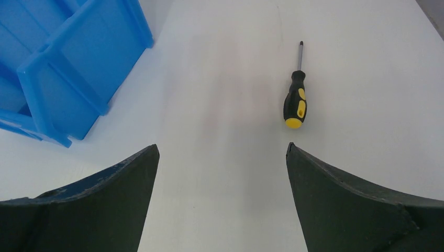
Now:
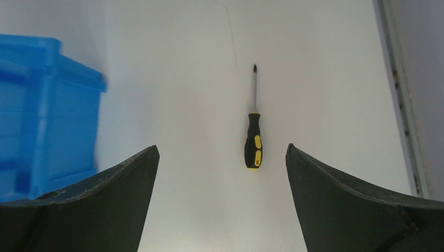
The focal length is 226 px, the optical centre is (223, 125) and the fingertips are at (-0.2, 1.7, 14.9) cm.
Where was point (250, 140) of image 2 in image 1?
[292, 93]
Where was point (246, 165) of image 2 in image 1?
[284, 118]
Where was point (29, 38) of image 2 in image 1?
out of view
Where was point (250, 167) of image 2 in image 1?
[290, 118]
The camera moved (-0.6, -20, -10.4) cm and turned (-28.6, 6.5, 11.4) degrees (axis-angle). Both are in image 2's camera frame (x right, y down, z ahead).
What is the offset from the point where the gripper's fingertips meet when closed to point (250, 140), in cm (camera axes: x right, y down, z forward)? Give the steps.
Match in image 1: (292, 93)
Lens distortion: small
Corrected for the turn = (292, 93) rotated by (28.6, -6.5, -11.4) degrees = (256, -54)
Parallax in y = -54 - 140 = -194 px
Pixels from centre = -54 - 125 = -179 px
Depth = (focal length * move down - pixels from centre * move ahead) / parallax = (226 * (-20) - (-179) * (-10.4)) / (-194) = (-4520 - 1861.6) / (-194) = -6381.6 / (-194) = 32.9 cm
Right of the camera = (x - centre x) * depth / focal length = (250 - 223) * 32.9 / 226 = 3.9 cm
Down from the camera = (y - centre y) * depth / focal length = (140 - 125) * 32.9 / 226 = 2.2 cm
From the fingertips = (right, down, depth) - fingertips = (3.9, 2.2, 32.9) - (-0.2, 1.7, 14.9) = (4.1, 0.5, 18.0) cm
Between the fingers? no
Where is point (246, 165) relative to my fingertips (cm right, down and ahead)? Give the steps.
Match in image 1: (284, 118)
Lens distortion: small
Corrected for the turn = (284, 118) rotated by (28.6, -6.5, -11.4) degrees = (249, -17)
Parallax in y = -17 - 165 = -182 px
Pixels from centre = -17 - 125 = -142 px
Depth = (focal length * move down - pixels from centre * move ahead) / parallax = (226 * (-20) - (-142) * (-10.4)) / (-182) = (-4520 - 1476.8) / (-182) = -5996.8 / (-182) = 32.9 cm
Right of the camera = (x - centre x) * depth / focal length = (246 - 223) * 32.9 / 226 = 3.3 cm
Down from the camera = (y - centre y) * depth / focal length = (165 - 125) * 32.9 / 226 = 5.8 cm
From the fingertips = (right, down, depth) - fingertips = (3.3, 5.8, 32.9) - (-0.2, 1.7, 14.9) = (3.5, 4.1, 18.0) cm
Between the fingers? no
